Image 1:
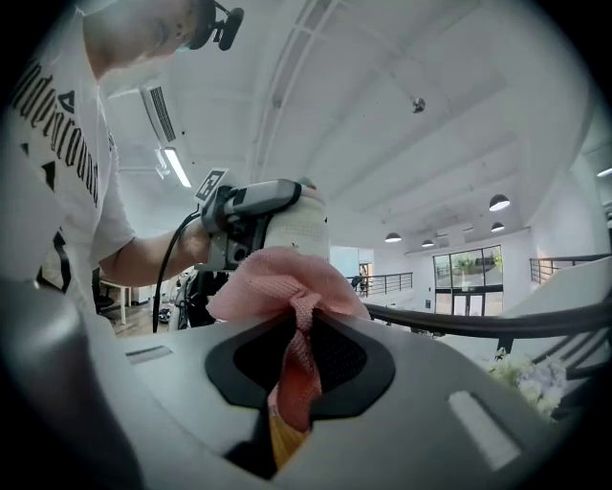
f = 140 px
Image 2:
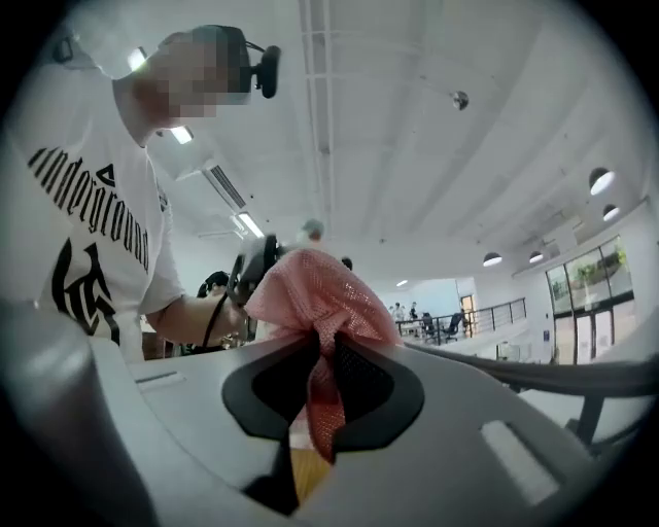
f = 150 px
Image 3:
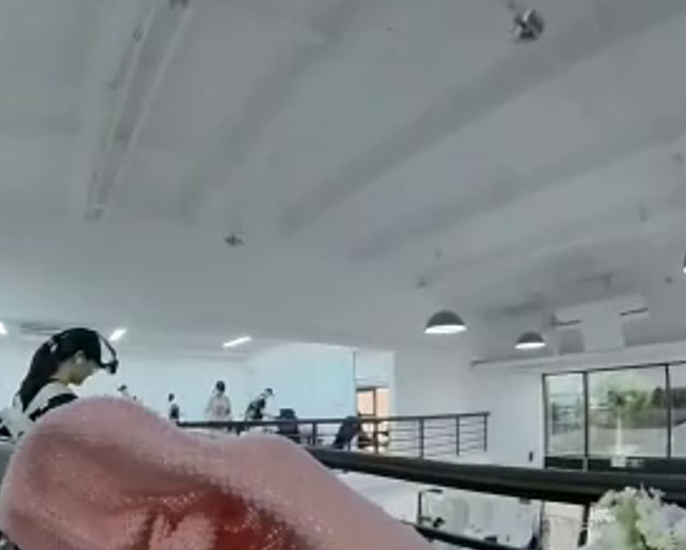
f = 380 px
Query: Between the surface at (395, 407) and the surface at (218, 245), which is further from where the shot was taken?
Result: The surface at (395, 407)
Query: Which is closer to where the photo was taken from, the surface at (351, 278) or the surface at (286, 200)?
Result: The surface at (286, 200)
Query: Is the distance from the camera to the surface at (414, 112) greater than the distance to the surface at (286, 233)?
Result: No
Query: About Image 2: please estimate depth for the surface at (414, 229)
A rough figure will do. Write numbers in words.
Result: Fourteen feet
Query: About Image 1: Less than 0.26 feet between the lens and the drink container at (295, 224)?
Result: No
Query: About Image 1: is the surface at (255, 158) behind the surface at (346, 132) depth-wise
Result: Yes
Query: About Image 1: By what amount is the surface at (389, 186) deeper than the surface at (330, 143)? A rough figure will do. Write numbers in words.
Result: Four feet
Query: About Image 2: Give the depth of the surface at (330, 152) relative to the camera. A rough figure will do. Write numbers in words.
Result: Seven feet
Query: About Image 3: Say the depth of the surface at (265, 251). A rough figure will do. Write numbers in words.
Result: Seventeen feet
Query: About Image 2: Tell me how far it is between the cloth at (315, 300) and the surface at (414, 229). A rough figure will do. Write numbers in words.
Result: Sixteen feet
